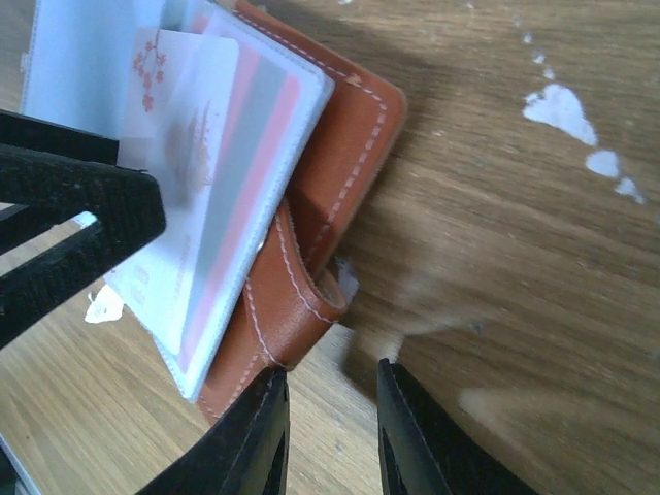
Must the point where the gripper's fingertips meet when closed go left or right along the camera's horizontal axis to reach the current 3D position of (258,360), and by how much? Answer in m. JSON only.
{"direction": "left", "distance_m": 0.018}

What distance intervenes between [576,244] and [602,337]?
0.057 feet

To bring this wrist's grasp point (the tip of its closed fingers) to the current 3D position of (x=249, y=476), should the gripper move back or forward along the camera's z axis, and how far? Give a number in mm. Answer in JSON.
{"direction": "back", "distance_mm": 34}

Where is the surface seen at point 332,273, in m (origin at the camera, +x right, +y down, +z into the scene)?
(0.000, 0.006, 0.100)

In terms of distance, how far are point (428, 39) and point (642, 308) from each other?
65 millimetres

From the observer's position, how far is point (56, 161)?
0.266 feet

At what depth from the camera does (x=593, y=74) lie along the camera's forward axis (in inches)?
2.69

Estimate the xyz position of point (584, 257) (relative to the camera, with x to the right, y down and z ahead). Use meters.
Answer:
(0.045, 0.001, 0.072)

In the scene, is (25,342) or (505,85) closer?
(505,85)

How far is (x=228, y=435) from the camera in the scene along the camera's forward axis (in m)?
0.063

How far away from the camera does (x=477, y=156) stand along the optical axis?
80 mm

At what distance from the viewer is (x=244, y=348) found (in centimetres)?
10.0

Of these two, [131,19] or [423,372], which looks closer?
[423,372]

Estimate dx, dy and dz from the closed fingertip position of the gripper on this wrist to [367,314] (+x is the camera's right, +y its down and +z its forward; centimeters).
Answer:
(0.8, -1.7, 0.3)

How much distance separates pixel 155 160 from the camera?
11.9 cm

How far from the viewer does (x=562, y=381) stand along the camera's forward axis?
0.076 meters

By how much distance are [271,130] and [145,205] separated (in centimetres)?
3.6

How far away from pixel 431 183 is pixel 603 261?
3.5cm

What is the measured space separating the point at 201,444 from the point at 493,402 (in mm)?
58

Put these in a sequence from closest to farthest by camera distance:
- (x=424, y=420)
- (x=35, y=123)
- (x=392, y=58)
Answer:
(x=424, y=420)
(x=392, y=58)
(x=35, y=123)

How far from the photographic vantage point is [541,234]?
7.6 centimetres

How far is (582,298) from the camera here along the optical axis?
7.3 centimetres

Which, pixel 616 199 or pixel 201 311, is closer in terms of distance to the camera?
pixel 616 199

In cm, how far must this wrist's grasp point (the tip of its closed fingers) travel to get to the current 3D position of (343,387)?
1.0

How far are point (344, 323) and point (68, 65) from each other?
0.475ft

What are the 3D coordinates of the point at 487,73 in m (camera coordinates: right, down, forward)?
(0.030, -0.034, 0.078)

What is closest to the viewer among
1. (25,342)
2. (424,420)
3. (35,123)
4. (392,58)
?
(424,420)
